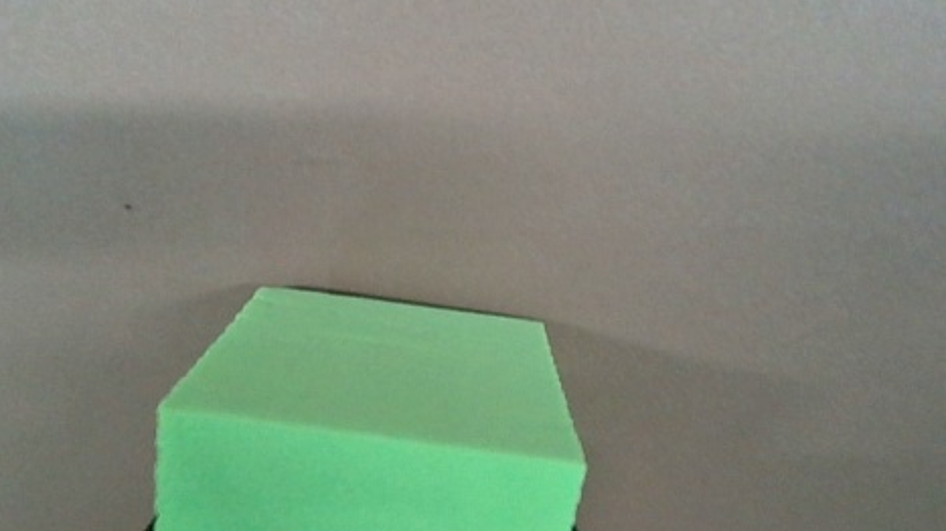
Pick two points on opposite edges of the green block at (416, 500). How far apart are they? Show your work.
Actual size ≈ 5.9 cm
Opposite edges: (156, 500), (578, 500)
Apparent size = 578 − 156 = 422 px
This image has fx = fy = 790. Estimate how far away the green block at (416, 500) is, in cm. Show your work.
Distance from the camera = focal length × actual size ÷ apparent size = 790 × 5.9 ÷ 422 = 11.0 cm
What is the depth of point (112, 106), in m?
0.163
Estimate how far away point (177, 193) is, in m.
0.167
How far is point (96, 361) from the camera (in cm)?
18.0
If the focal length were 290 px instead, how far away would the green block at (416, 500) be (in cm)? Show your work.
Distance from the camera = focal length × actual size ÷ apparent size = 290 × 5.9 ÷ 422 = 4.1 cm
